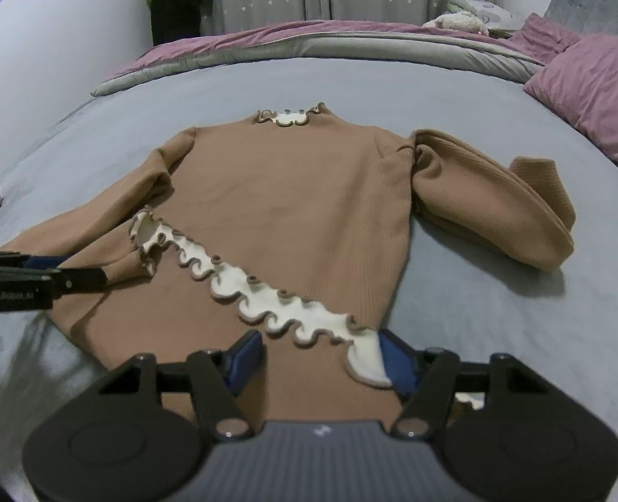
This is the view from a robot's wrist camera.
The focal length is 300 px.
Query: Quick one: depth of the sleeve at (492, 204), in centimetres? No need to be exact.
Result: 19 centimetres
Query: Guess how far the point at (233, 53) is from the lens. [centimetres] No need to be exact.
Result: 86 centimetres
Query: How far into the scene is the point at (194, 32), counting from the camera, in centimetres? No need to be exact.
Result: 189 centimetres
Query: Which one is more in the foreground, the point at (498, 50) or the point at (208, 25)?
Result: the point at (498, 50)
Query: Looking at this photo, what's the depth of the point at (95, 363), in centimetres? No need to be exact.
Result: 16 centimetres
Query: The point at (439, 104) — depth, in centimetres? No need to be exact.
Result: 47 centimetres
